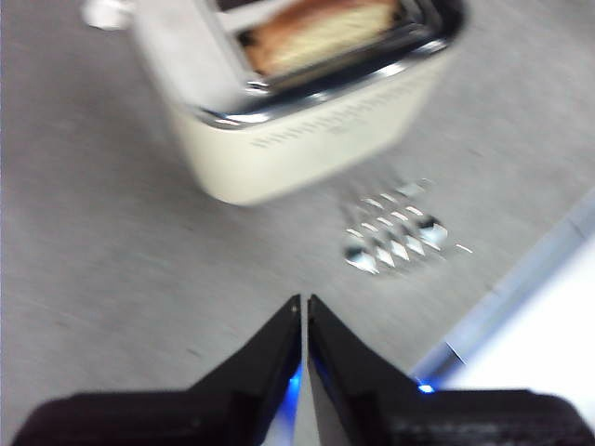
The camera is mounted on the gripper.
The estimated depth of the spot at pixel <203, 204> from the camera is 44.9 cm.
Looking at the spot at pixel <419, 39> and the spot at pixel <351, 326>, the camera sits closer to the spot at pixel <419, 39>.
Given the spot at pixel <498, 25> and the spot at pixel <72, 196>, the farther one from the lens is the spot at pixel <498, 25>.
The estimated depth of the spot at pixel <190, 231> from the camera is 43.9 cm.
